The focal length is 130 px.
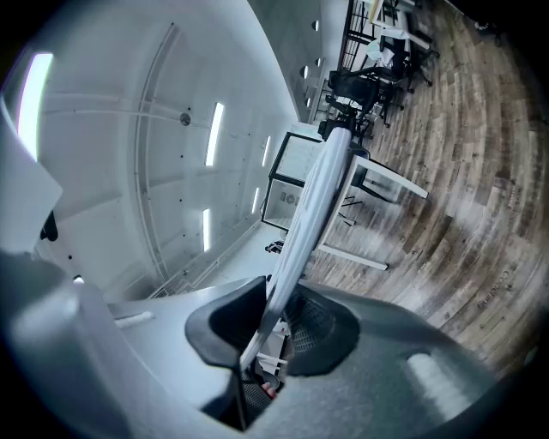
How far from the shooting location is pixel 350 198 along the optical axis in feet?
7.477

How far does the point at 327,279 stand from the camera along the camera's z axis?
214.6 cm

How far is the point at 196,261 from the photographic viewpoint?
3208mm

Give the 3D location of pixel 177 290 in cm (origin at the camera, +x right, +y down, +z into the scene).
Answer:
(-231.7, 178.9, 242.2)

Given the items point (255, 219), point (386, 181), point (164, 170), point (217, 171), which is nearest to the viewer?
point (386, 181)

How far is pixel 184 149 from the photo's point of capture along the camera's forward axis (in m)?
2.070

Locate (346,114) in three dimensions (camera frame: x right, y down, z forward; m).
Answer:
(1.640, -2.309, 2.302)

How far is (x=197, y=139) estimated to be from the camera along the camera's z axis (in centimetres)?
220.9

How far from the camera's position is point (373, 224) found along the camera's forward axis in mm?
1387

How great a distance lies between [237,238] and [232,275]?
4.063ft

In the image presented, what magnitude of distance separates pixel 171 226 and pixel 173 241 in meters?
0.385

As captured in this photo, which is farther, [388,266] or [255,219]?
[255,219]

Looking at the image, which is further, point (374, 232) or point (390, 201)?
point (374, 232)

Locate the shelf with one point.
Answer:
[313,195]

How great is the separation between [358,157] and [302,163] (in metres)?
0.379

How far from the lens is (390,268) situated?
862 millimetres

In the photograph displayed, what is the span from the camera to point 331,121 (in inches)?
89.02

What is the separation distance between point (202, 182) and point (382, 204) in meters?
3.421
